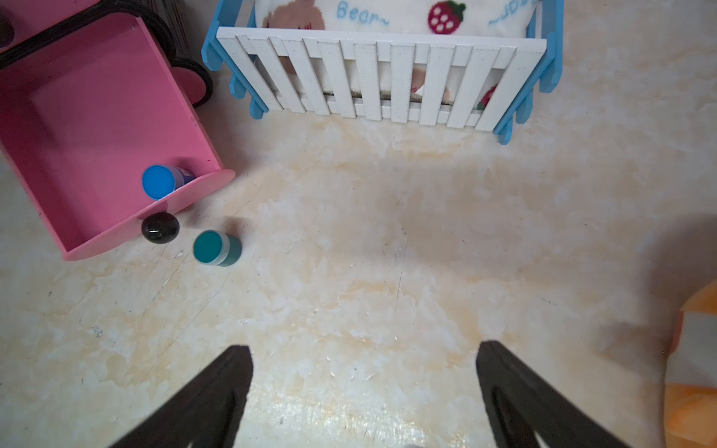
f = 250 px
How far from the tips of my gripper is the round black knob at (160, 224), in cm? Number only.

25.7

Exercise: find the lateral displacement from the fingertips to the small blue-lidded plastic jar at (217, 248). In cm, please. Number only. Use signs: + is right.

-14.6

Report the distance the small blue-lidded plastic jar at (217, 248) lies ahead of the fingertips along the gripper's heading. In cm, please. Number only.

15.1

